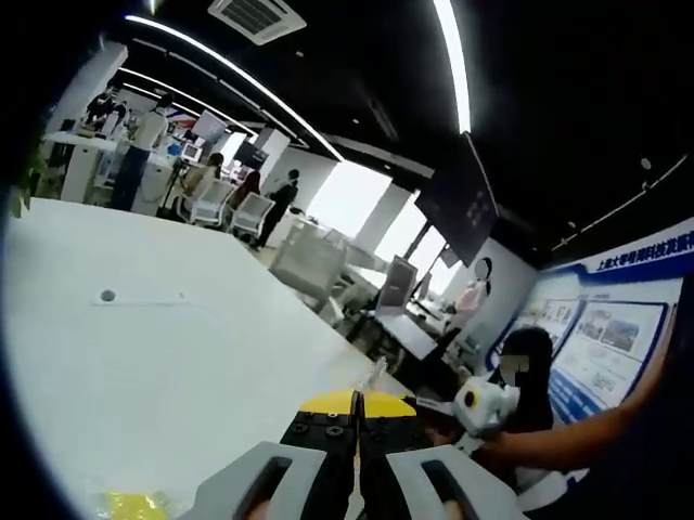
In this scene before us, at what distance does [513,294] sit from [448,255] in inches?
120.56

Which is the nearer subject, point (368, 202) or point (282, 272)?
point (282, 272)

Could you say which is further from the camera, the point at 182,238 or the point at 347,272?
the point at 347,272

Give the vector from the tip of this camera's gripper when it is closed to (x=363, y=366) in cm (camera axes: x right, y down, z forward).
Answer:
(1.8, 21.4, 56.4)

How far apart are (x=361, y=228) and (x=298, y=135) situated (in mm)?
3074

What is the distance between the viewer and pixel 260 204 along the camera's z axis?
2.573 metres

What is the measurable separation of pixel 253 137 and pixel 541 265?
788.3cm

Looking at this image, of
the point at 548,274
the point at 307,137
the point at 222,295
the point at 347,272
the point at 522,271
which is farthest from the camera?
the point at 307,137

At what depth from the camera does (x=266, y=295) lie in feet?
2.458

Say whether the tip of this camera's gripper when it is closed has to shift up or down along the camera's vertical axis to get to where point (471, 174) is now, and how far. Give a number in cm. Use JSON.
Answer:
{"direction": "up", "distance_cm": 45.4}

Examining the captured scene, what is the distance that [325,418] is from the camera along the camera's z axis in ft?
0.255

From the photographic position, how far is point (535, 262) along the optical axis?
11.648ft

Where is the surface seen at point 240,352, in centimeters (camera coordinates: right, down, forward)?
(-25.7, 15.2, 43.4)

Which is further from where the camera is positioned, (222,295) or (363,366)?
(363,366)

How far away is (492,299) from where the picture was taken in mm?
3831

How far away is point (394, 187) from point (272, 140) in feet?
11.198

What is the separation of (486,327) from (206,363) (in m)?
4.382

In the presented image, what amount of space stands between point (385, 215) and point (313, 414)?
5.048m

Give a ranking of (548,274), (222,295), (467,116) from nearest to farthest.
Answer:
(222,295) < (467,116) < (548,274)

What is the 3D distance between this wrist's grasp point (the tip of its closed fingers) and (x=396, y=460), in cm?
7.6

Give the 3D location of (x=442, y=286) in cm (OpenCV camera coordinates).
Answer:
(159.4, 7.7, 415.3)

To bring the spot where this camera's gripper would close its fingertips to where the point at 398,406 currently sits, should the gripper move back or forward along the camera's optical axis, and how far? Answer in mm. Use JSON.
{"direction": "back", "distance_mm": 38}

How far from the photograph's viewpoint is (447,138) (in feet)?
8.443

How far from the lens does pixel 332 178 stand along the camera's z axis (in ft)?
17.270

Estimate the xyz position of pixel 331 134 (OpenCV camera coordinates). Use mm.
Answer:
(-616, -3307, 4342)

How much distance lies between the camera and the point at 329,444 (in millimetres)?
61

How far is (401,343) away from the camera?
2.522 ft
